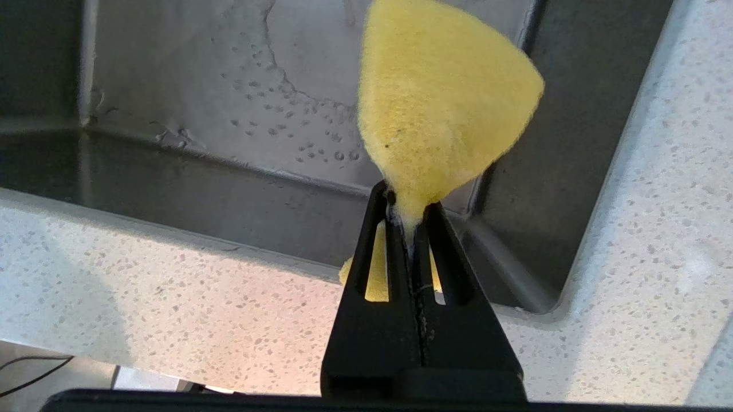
1. Length of the straight line joining the spot at (551, 266) and the spot at (222, 29)?
1. 31 inches
2. 62 inches
3. 8 inches
4. 16 inches
4.
2. What depth does the camera see the spot at (683, 352) at?
1. 6 inches
2. 10 inches
2.
3. Depth of the spot at (222, 29) minus depth of the spot at (7, 296)?
1. 4 inches
2. 6 inches
2.
